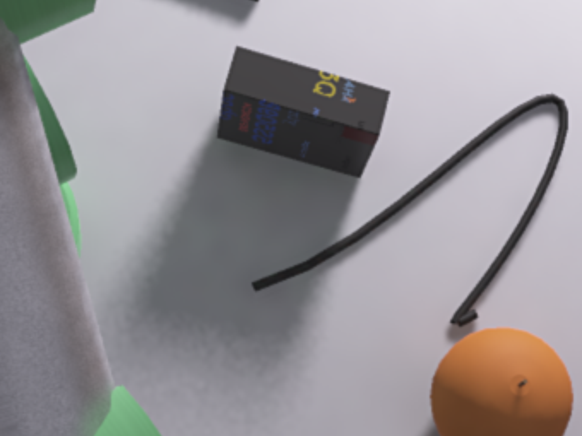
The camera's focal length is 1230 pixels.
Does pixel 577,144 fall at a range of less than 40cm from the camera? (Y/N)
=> N.
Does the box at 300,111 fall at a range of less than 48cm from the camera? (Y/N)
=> N.
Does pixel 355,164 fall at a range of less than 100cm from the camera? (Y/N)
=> Y.
